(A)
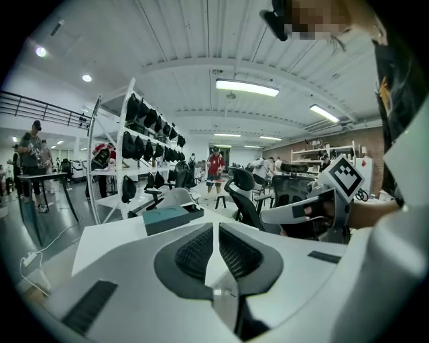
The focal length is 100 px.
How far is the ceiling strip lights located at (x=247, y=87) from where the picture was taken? About 1.48 m from the camera.
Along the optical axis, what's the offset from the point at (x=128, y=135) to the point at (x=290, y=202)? By about 0.37 m.
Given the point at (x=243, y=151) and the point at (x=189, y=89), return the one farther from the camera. It would be the point at (x=243, y=151).
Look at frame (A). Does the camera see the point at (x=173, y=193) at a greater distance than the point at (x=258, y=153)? No
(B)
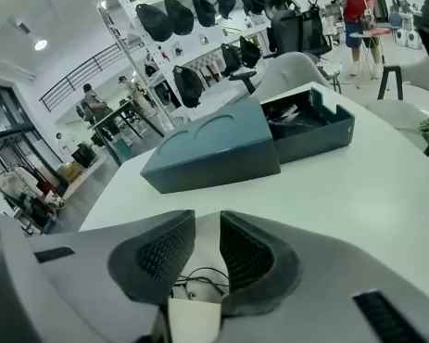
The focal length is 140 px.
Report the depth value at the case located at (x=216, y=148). I'd estimate 0.20 m.
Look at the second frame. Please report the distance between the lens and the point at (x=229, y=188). Around 0.23 m.
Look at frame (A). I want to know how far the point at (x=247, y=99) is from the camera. The depth is 2.35 m.
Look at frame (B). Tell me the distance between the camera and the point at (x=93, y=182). Estimated at 3.35 m.
